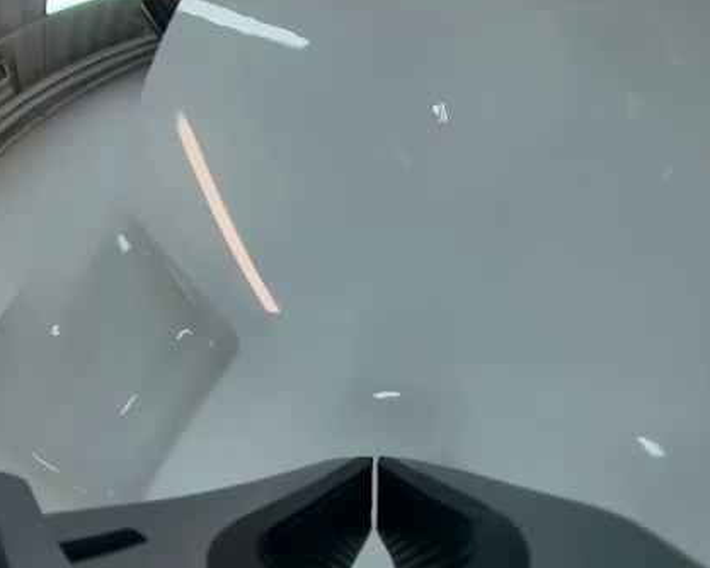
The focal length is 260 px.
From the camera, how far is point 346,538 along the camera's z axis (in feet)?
0.23

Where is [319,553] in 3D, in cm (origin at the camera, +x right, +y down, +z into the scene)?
(-1.4, 8.8, 5.7)

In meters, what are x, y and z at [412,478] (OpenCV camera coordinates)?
(0.019, 0.067, 0.071)

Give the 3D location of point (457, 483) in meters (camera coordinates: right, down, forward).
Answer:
(0.033, 0.065, 0.064)

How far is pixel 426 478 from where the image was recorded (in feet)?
0.23

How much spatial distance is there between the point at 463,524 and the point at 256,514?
2.24 inches

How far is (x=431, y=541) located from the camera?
5.5cm

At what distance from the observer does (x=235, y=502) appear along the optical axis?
0.05 m

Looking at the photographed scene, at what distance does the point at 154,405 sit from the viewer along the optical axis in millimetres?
433

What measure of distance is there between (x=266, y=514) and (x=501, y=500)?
0.07 metres

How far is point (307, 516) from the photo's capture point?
0.05m

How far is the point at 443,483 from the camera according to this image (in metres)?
0.07

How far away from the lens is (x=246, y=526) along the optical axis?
44 mm

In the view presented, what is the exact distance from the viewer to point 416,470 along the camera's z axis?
7.7cm
